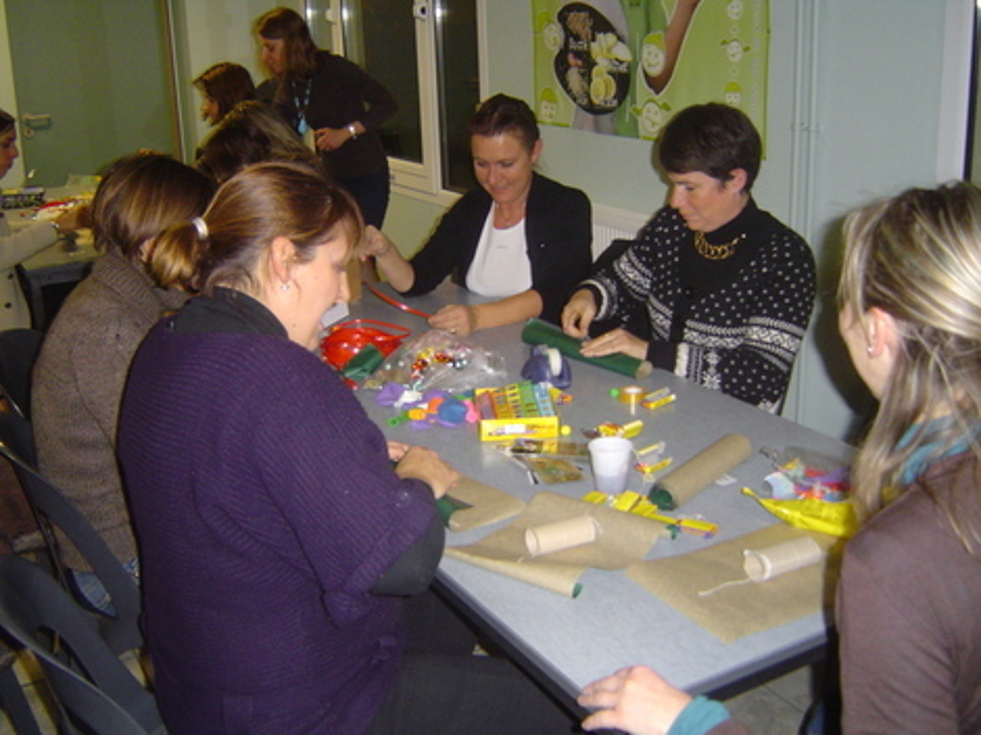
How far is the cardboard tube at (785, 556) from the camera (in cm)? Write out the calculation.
Edge pixels: (743, 569), (825, 549)
Real span ≈ 12.3 cm
Span in the image = √((825 - 743)² + (569 - 549)²) = 84 px
Focal length ≈ 900 px
Depth = focal length · real span / span in the image = 900 · 12.3 / 84 = 131.8 cm
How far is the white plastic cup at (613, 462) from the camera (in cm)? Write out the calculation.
Edge pixels: (610, 436), (610, 495)
Real span ≈ 10.2 cm
Span in the image = 495 - 436 = 59 px
Depth = focal length · real span / span in the image = 900 · 10.2 / 59 = 155.6 cm
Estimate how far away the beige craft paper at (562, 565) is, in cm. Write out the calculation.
Edge pixels: (445, 553), (665, 529)
Real span ≈ 34.2 cm
Span in the image = √((665 - 445)² + (553 - 529)²) = 221 px
Depth = focal length · real span / span in the image = 900 · 34.2 / 221 = 139.3 cm
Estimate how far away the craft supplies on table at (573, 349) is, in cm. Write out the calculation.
Edge pixels: (522, 329), (650, 370)
Real span ≈ 32.5 cm
Span in the image = √((650 - 522)² + (370 - 329)²) = 134 px
Depth = focal length · real span / span in the image = 900 · 32.5 / 134 = 218.3 cm
